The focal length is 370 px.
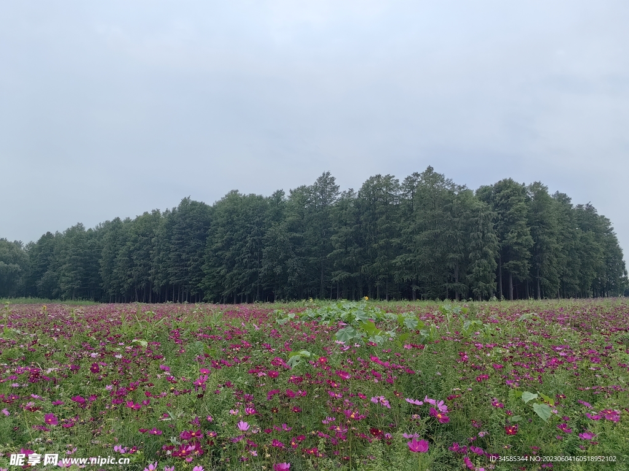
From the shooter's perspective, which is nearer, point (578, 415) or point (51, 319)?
point (578, 415)

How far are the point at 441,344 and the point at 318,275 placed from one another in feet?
108

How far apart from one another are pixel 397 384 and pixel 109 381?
3304 millimetres

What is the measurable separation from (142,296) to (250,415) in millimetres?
58052

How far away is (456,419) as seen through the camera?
144 inches

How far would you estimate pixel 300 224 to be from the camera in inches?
1570

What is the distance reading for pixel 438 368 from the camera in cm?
448

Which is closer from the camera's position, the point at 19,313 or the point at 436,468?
the point at 436,468

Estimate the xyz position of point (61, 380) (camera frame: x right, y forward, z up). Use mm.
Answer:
(-2914, 4219, -1671)

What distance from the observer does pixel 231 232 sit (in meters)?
42.0

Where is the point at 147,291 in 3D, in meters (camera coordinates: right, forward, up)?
(-24.82, 54.41, -8.34)

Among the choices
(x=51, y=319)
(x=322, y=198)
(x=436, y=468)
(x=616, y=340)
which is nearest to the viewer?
(x=436, y=468)

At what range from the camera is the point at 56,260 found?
63.2 metres

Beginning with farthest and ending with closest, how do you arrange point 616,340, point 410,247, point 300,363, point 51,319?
1. point 410,247
2. point 51,319
3. point 616,340
4. point 300,363

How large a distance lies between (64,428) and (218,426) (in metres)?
1.32

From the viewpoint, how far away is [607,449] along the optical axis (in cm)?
288

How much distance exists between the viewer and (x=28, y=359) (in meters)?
5.10

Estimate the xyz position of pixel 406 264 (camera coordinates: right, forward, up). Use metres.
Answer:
(8.38, 33.25, -2.59)

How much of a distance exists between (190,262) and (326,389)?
4306 cm

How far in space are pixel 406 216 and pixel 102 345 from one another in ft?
107

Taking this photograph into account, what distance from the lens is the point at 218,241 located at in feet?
137

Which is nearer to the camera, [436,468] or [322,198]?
[436,468]

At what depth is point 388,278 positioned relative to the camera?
34.9m
